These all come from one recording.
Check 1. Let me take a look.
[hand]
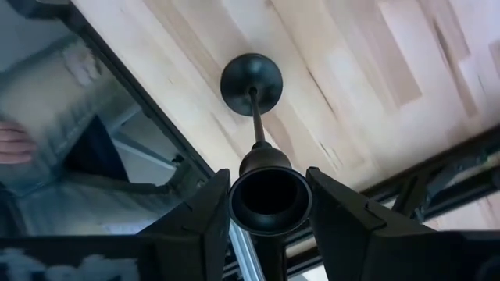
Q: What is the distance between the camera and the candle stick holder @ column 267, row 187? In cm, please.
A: 10.4 cm or so.
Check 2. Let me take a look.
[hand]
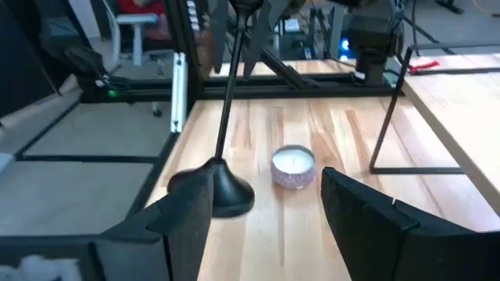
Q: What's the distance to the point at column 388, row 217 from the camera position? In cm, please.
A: Estimated at 6.5 cm.
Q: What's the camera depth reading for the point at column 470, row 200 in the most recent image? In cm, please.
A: The depth is 31.0 cm.
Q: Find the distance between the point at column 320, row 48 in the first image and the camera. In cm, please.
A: I'd estimate 28.6 cm.
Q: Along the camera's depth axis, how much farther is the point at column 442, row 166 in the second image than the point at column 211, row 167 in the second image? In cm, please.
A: 16.7 cm.
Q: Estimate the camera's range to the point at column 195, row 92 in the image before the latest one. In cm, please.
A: 32.0 cm.
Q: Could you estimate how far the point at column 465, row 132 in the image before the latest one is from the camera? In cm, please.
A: I'd say 30.6 cm.
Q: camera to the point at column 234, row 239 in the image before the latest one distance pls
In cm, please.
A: That's 35.1 cm.
